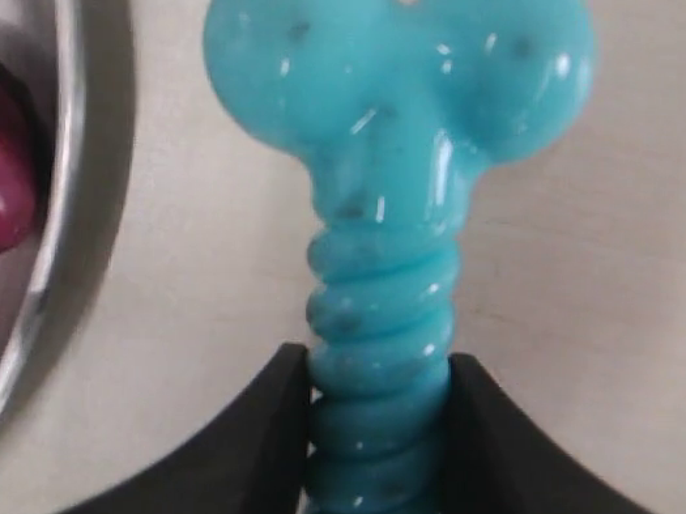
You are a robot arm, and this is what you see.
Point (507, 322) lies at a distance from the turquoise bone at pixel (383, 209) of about 0.07 m.
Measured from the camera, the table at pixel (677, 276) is 0.15 m away.
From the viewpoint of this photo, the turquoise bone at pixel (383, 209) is 0.09 m away.
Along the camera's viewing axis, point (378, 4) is 0.09 m out.
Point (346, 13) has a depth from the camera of 0.09 m.
